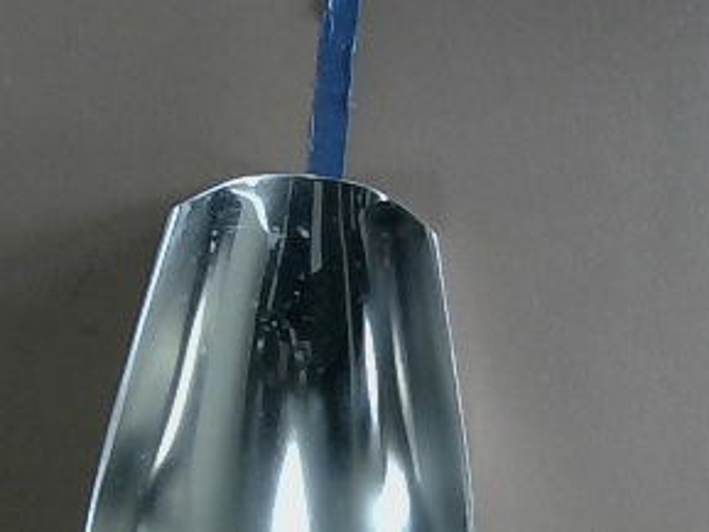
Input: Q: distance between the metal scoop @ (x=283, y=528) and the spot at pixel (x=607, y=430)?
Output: 9.7 cm.
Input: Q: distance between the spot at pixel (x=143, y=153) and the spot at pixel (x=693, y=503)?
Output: 18.5 cm.
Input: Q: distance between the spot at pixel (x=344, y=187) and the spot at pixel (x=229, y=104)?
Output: 4.0 cm.
